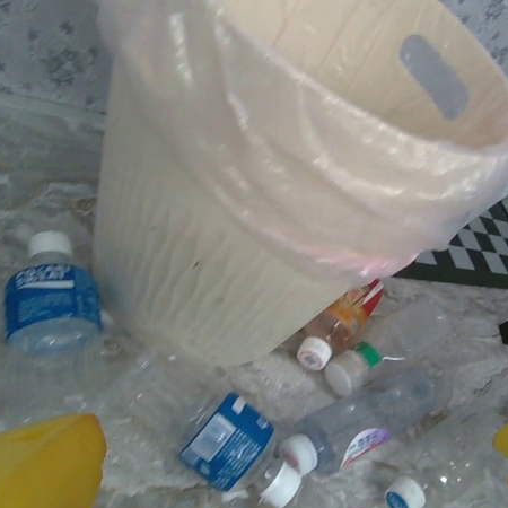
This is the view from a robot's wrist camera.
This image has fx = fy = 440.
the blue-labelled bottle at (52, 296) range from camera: 31.2 cm
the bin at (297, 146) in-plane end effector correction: left 1.1 cm, up 3.9 cm
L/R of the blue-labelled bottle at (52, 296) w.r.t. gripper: left
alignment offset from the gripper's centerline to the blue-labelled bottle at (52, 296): left 19.2 cm, down 7.9 cm
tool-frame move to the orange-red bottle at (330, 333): right 0.8 cm, down 17.6 cm, forward 30.6 cm
